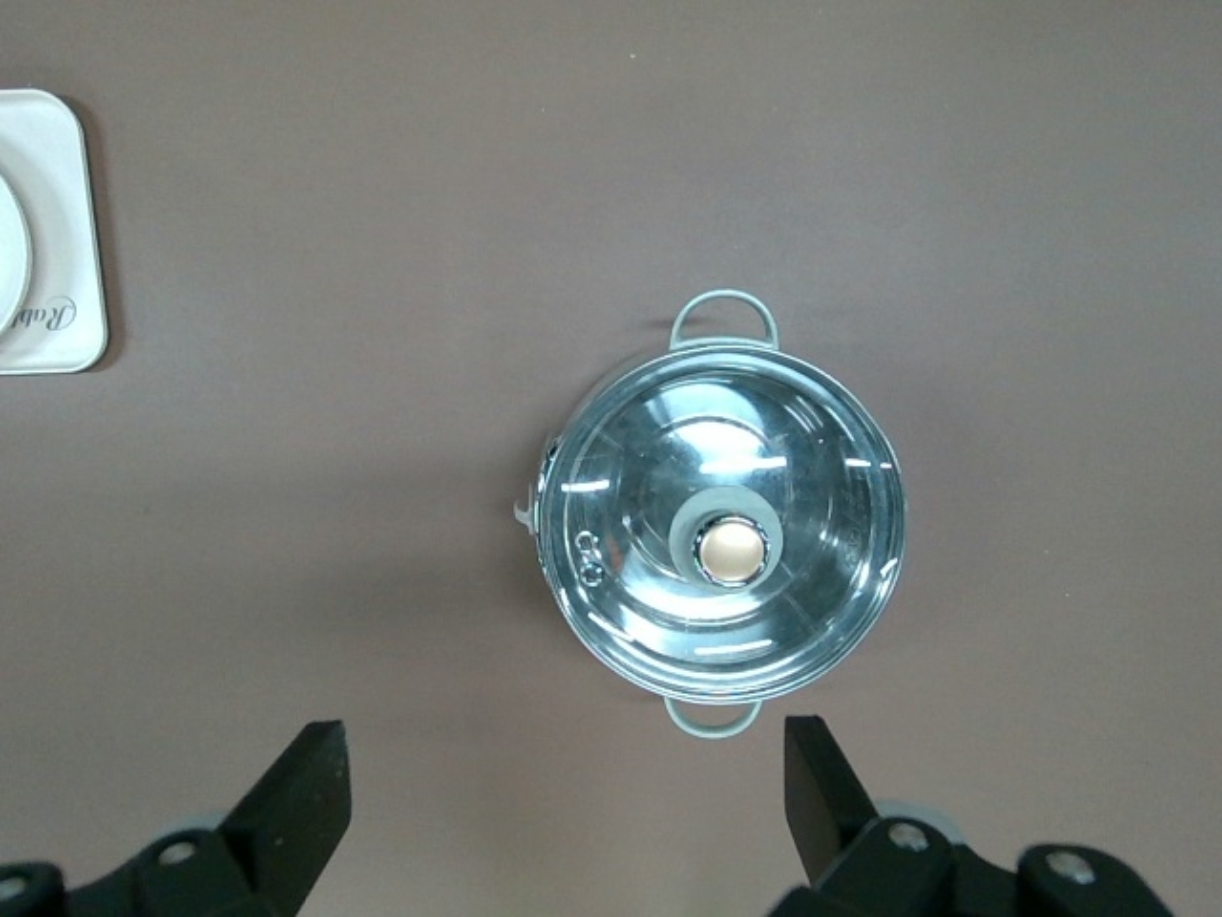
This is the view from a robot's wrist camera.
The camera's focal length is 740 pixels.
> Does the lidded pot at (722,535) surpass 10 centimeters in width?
yes
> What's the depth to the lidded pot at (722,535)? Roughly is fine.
44 centimeters
